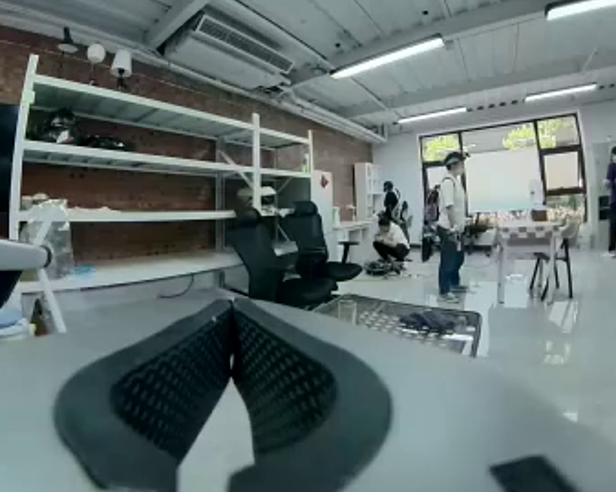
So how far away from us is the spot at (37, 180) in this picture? About 58.5 in
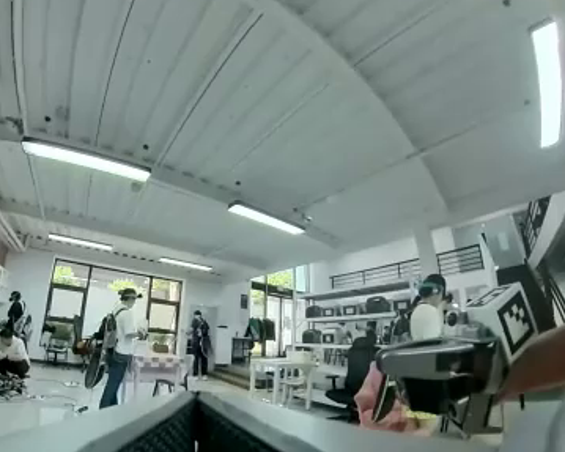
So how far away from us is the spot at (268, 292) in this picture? About 196.0 in
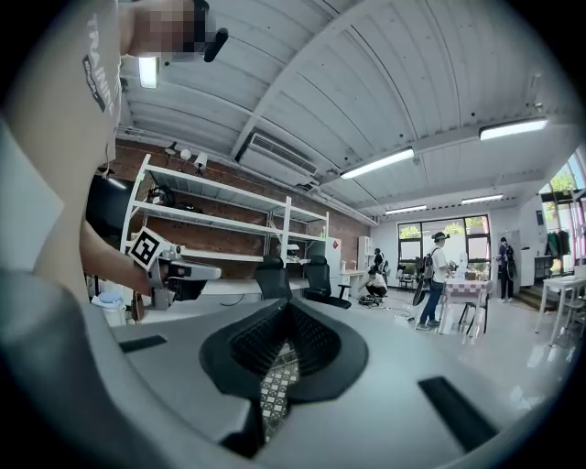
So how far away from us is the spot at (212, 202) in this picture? About 82.4 in
